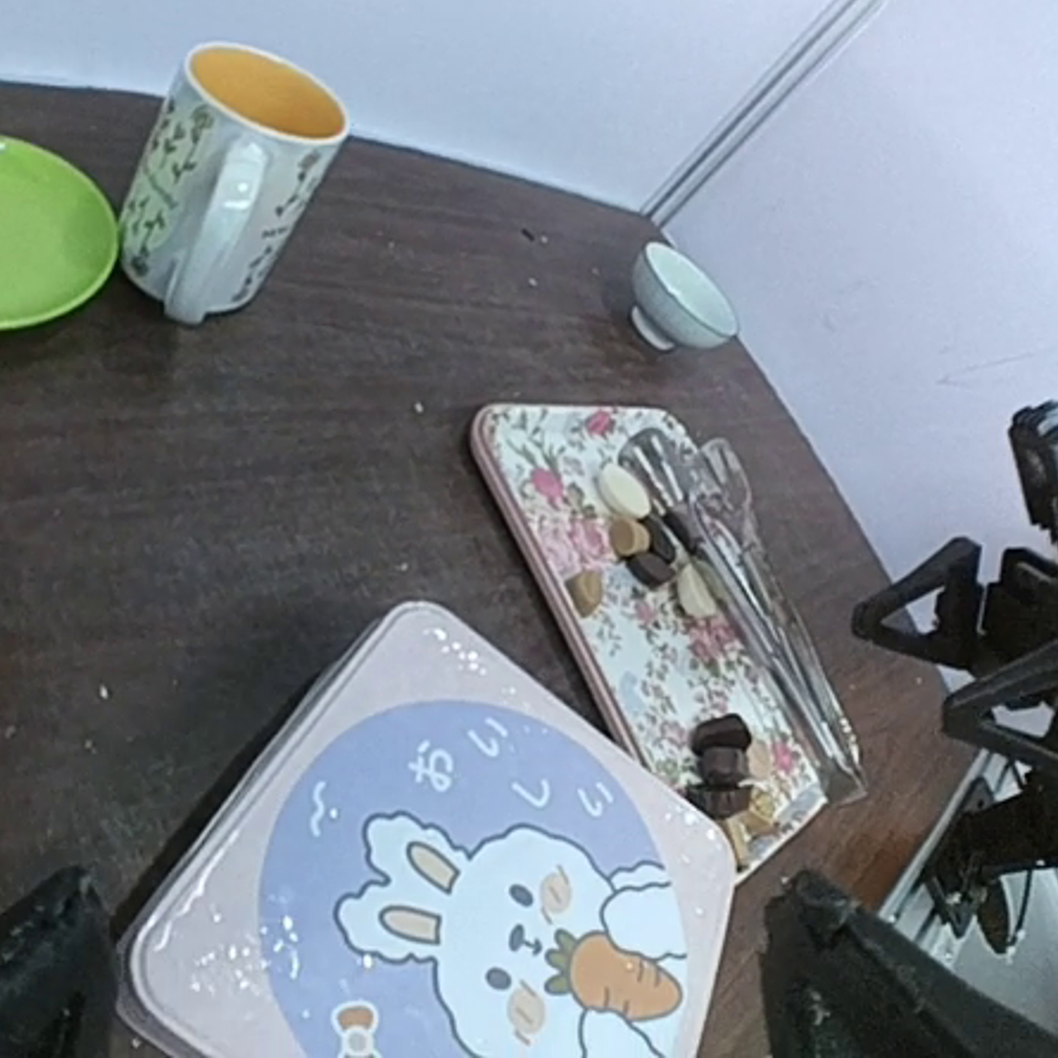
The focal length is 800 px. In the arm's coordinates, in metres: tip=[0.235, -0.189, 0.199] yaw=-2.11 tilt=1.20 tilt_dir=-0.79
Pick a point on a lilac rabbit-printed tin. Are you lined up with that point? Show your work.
Lilac rabbit-printed tin: pixel (441, 873)
Where the gripper would land if lowered vertically: (177, 985)
Offset right in the picture ≈ 0.083 m
Offset up in the picture ≈ 0.047 m
Picture right, in the arm's axes = (cos(yaw), sin(yaw)) = (cos(-2.11), sin(-2.11)) = (-0.513, -0.858)
Picture up, in the arm's axes = (-sin(yaw), cos(yaw)) = (0.858, -0.513)
Move = offset right × picture right + offset up × picture up = 0.083 × (-0.513, -0.858) + 0.047 × (0.858, -0.513) = (-0.002, -0.095) m
Target = tip + move = (0.235, -0.189) + (-0.002, -0.095) = (0.233, -0.284) m
Distance to move = √((-0.002)² + (-0.095)²) = 0.095 m
Lined up (within 0.02 m)? 0.095 ≥ 0.02, so no
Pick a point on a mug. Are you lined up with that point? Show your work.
Mug: pixel (250, 131)
Where the gripper would land if lowered vertically: (177, 985)
Offset right in the picture ≈ -0.054 m, after correcting for the viewing angle (in raw pixels, the point is right of the landing spot)
Offset up in the picture ≈ 0.306 m
Picture right, in the arm's axes = (cos(yaw), sin(yaw)) = (cos(-2.11), sin(-2.11)) = (-0.513, -0.858)
Picture up, in the arm's axes = (-sin(yaw), cos(yaw)) = (0.858, -0.513)
Move = offset right × picture right + offset up × picture up = -0.054 × (-0.513, -0.858) + 0.306 × (0.858, -0.513) = (0.290, -0.111) m
Target = tip + move = (0.235, -0.189) + (0.290, -0.111) = (0.525, -0.300) m
Distance to move = √(0.290² + (-0.111)²) = 0.311 m
Lined up (within 0.02 m)? 0.311 ≥ 0.02, so no
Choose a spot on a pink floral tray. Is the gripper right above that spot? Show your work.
Pink floral tray: pixel (666, 671)
Where the gripper would land if lowered vertically: (177, 985)
Offset right in the picture ≈ 0.264 m
Offset up in the picture ≈ 0.194 m
Picture right, in the arm's axes = (cos(yaw), sin(yaw)) = (cos(-2.11), sin(-2.11)) = (-0.513, -0.858)
Picture up, in the arm's axes = (-sin(yaw), cos(yaw)) = (0.858, -0.513)
Move = offset right × picture right + offset up × picture up = 0.264 × (-0.513, -0.858) + 0.194 × (0.858, -0.513) = (0.031, -0.326) m
Target = tip + move = (0.235, -0.189) + (0.031, -0.326) = (0.266, -0.515) m
Distance to move = √(0.031² + (-0.326)²) = 0.327 m
Lined up (within 0.02 m)? 0.327 ≥ 0.02, so no
